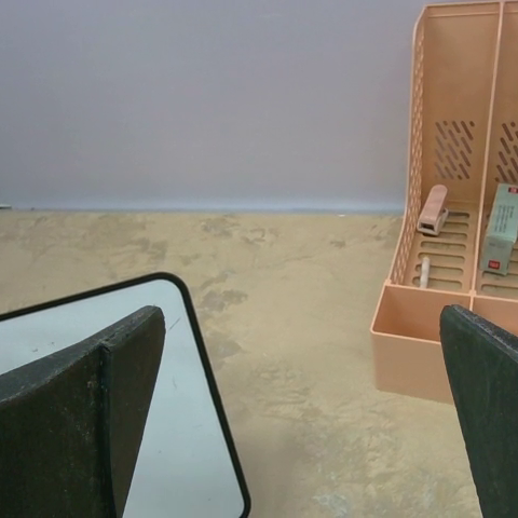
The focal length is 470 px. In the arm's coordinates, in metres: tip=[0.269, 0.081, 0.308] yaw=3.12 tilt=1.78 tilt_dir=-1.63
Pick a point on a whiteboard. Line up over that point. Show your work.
Whiteboard: pixel (188, 479)
Going straight down, the gripper lands: below the picture
Gap right in the picture ~ -0.126 m
Gap up in the picture ~ 0.067 m
Picture right, in the arm's axes = (cos(yaw), sin(yaw)) = (cos(3.12), sin(3.12)) = (-1.000, 0.022)
Picture up, in the arm's axes = (-sin(yaw), cos(yaw)) = (-0.022, -1.000)
Move = gap right * picture right + gap up * picture up = -0.126 * (-1.000, 0.022) + 0.067 * (-0.022, -1.000) = (0.125, -0.070) m
Target = tip + move = (0.269, 0.081) + (0.125, -0.070) = (0.394, 0.011) m
Length of the move = sqrt(0.125**2 + (-0.070)**2) = 0.143 m
Already lined up (within 0.02 m)? 0.143 >= 0.02, so no
